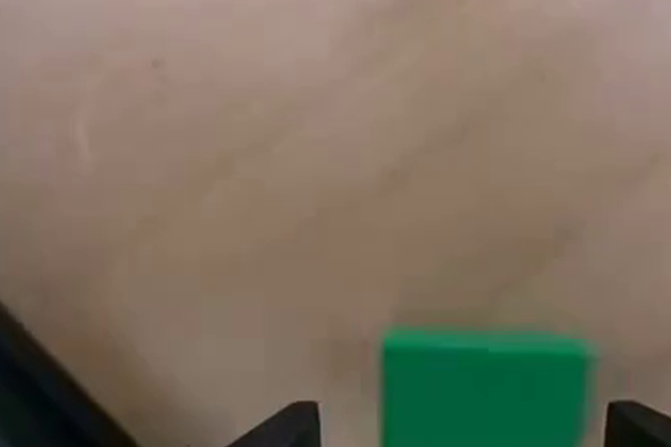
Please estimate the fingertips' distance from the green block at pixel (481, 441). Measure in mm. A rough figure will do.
7 mm.
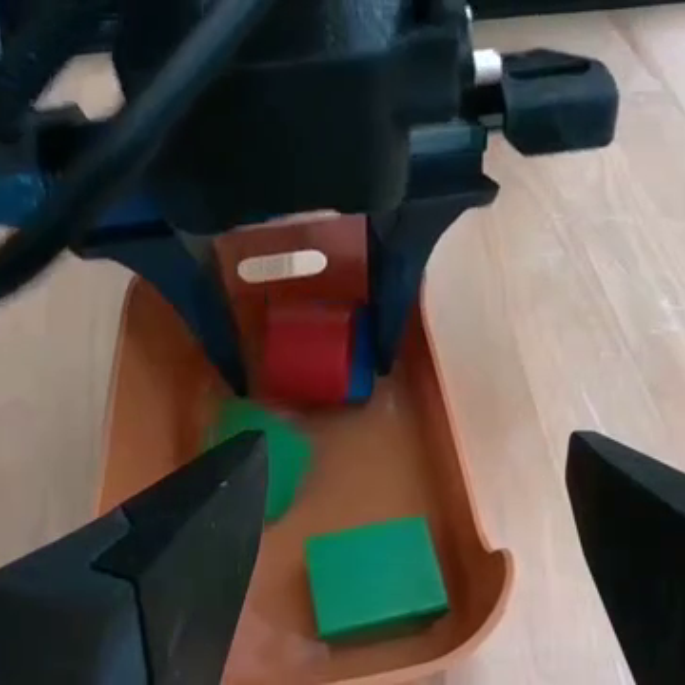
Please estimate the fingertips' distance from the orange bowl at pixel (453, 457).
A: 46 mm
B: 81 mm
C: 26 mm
B
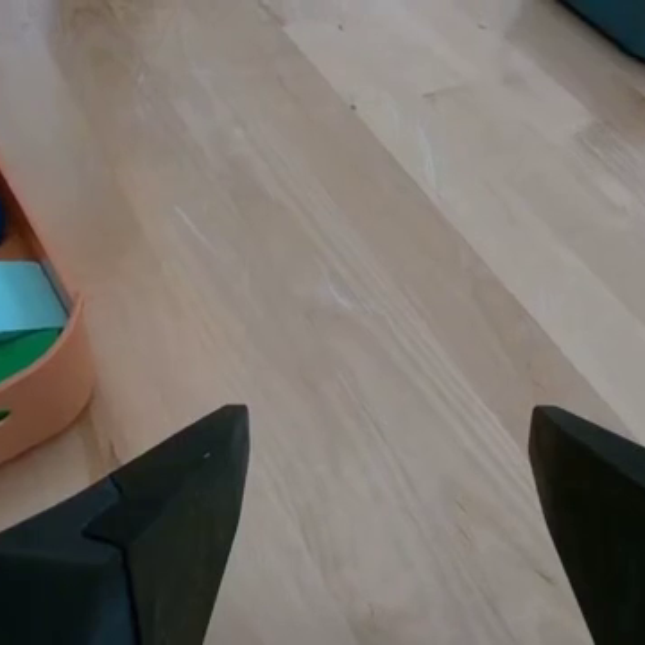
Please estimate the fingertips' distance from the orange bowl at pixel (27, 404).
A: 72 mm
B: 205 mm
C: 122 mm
C
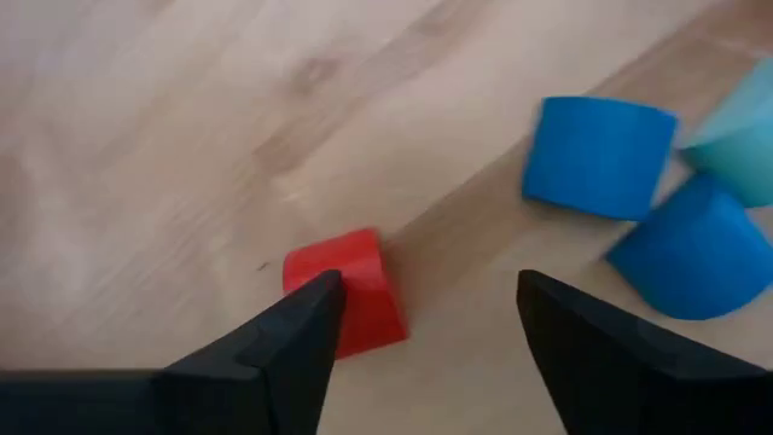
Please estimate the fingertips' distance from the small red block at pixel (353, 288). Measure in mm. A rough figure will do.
20 mm.
